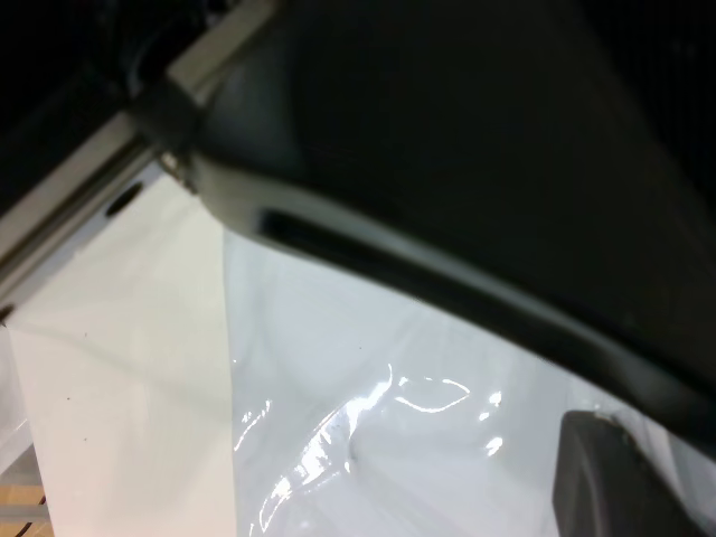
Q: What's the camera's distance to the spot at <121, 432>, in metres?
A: 0.31
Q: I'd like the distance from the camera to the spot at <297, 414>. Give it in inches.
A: 10
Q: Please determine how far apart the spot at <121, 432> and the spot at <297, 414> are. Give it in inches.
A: 4
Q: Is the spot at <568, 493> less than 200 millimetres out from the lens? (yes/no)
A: yes
